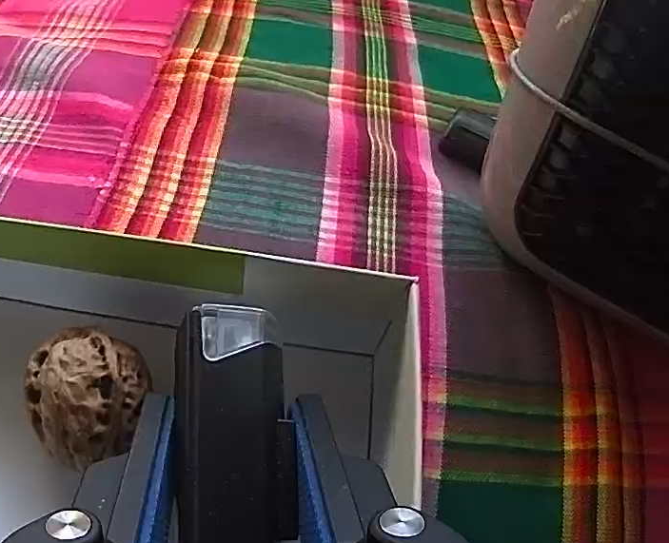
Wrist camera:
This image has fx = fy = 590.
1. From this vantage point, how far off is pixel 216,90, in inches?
Seen from the camera, pixel 216,90 lies at a depth of 8.2 in.
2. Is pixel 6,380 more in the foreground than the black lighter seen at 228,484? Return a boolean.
False
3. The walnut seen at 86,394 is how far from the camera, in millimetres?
From where the picture was taken, the walnut seen at 86,394 is about 107 mm away.
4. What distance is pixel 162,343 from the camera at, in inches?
Looking through the camera, pixel 162,343 is about 5.6 in away.
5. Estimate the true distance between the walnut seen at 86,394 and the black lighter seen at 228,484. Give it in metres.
The vector from the walnut seen at 86,394 to the black lighter seen at 228,484 has a length of 0.036 m.
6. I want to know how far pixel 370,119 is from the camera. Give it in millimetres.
Looking through the camera, pixel 370,119 is about 214 mm away.
